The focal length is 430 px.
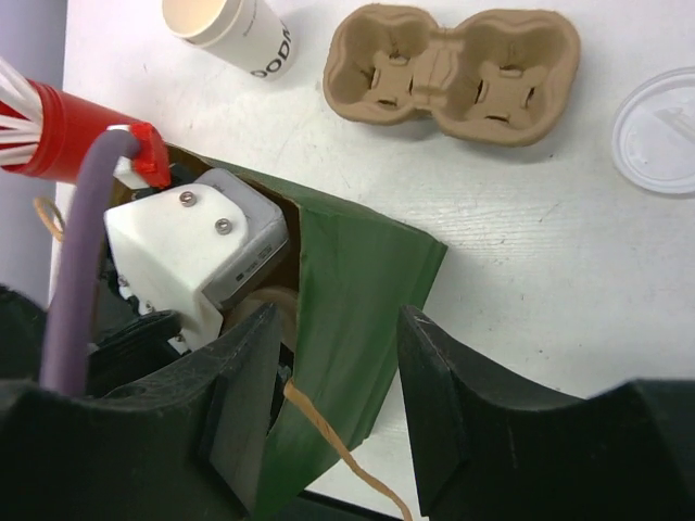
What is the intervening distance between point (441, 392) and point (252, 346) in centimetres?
4.6

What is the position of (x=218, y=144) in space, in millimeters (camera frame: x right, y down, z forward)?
(-158, -143, 533)

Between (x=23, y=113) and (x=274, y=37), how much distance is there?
27.6 centimetres

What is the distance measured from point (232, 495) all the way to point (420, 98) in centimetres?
35.2

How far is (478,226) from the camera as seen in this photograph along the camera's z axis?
0.391 meters

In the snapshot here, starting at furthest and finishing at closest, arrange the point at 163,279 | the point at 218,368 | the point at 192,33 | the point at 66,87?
the point at 66,87 > the point at 192,33 > the point at 163,279 > the point at 218,368

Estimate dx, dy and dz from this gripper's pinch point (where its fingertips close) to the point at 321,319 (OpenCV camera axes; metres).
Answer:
(-0.007, 0.008, 0.041)

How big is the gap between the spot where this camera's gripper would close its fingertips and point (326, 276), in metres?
0.036

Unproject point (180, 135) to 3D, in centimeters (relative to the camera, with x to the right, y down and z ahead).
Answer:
(-21.7, -16.4, 56.3)

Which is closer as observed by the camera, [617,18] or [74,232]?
[74,232]

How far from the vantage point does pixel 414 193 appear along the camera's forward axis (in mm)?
420

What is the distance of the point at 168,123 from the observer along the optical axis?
0.574 m

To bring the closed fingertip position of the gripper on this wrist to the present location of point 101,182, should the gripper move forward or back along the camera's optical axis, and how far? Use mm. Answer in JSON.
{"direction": "back", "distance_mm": 42}

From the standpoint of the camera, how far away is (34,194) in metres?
0.709

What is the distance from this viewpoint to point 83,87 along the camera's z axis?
663mm

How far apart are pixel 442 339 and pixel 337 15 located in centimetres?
46.3

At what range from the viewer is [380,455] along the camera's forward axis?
1.383ft

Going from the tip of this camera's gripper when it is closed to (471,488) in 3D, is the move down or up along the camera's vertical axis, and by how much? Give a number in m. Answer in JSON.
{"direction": "down", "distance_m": 0.017}

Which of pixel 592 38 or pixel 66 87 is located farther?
pixel 66 87

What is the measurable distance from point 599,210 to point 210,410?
0.368 m

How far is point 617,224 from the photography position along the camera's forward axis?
343 mm

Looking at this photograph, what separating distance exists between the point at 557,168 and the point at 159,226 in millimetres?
334

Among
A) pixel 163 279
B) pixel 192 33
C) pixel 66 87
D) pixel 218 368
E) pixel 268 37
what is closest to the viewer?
pixel 218 368

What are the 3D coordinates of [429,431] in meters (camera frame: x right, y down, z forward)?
(0.018, 0.037, 0.092)

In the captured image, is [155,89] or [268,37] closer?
[268,37]

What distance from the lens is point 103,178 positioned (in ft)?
0.358

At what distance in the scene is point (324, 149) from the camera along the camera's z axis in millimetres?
466
